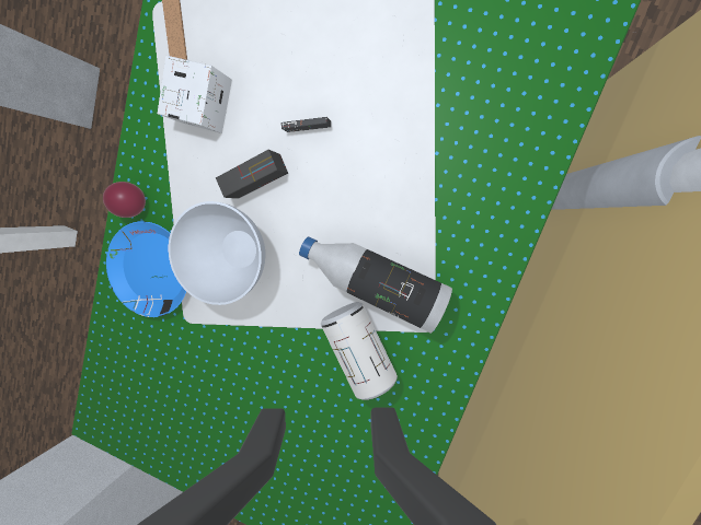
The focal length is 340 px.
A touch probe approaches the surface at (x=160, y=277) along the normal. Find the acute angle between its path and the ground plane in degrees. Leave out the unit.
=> 90
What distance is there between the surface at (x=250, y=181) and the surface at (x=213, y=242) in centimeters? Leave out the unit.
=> 12.4
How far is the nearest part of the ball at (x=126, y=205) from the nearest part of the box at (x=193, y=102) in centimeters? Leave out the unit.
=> 12.2
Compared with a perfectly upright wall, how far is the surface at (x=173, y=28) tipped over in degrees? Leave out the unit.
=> 90
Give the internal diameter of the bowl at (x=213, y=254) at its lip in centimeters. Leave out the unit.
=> 13.8
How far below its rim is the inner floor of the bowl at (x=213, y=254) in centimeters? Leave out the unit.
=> 6.7
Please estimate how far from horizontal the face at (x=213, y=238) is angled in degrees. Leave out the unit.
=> 47
